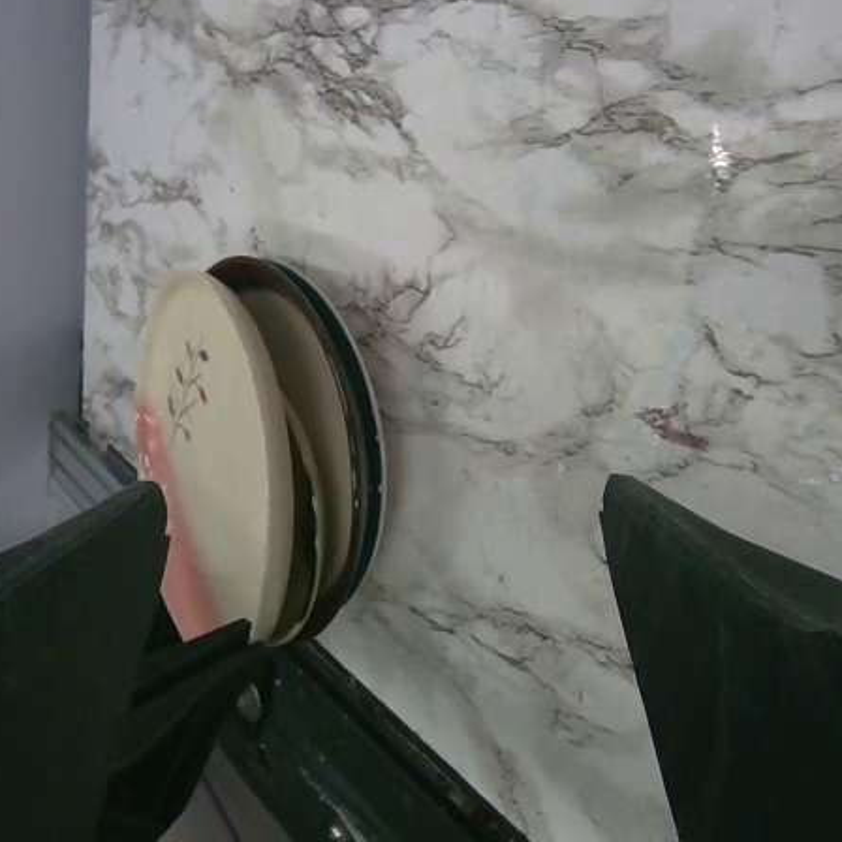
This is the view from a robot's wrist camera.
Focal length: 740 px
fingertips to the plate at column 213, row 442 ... 24 cm
